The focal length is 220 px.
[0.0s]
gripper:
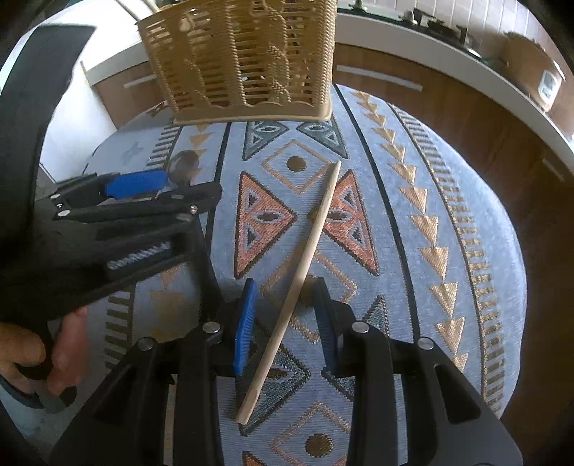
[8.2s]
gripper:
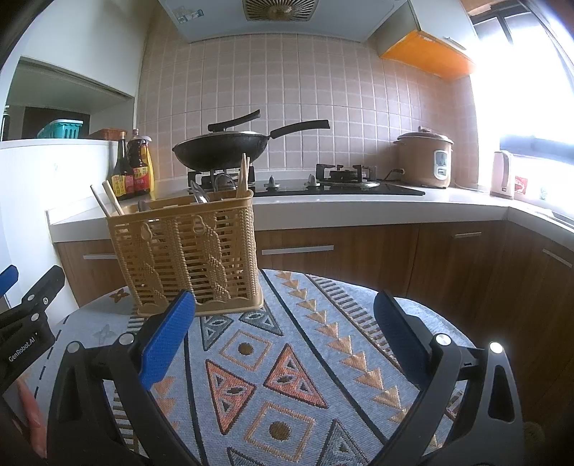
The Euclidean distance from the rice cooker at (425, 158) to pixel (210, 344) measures 952 mm.
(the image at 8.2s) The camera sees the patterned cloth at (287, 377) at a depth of 175 mm.
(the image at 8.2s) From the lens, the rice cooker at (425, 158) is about 743 mm away.
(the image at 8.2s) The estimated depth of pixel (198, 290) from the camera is 248 mm.
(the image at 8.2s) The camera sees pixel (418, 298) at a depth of 531 mm.
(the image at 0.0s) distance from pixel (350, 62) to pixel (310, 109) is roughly 166 mm
